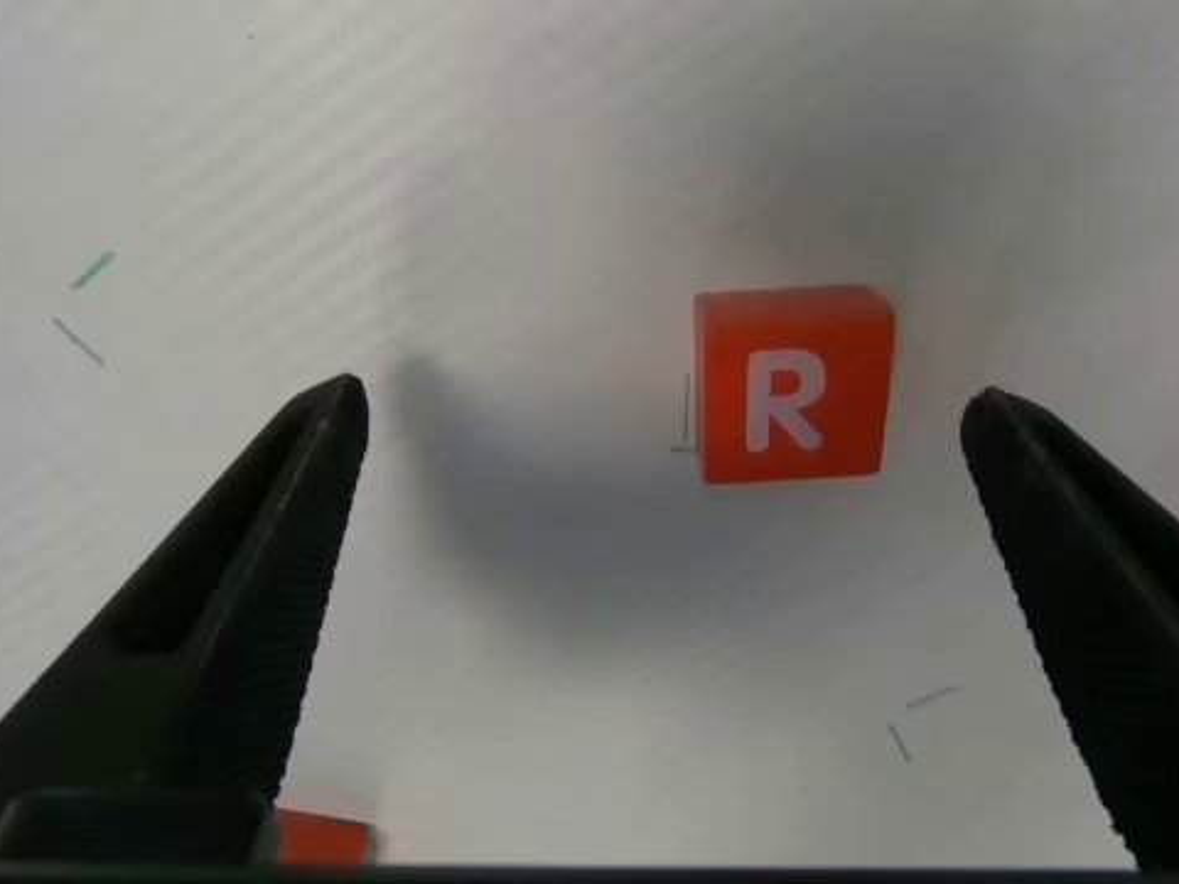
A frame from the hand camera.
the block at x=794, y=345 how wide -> about 3 cm
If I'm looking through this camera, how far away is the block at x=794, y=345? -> about 12 cm
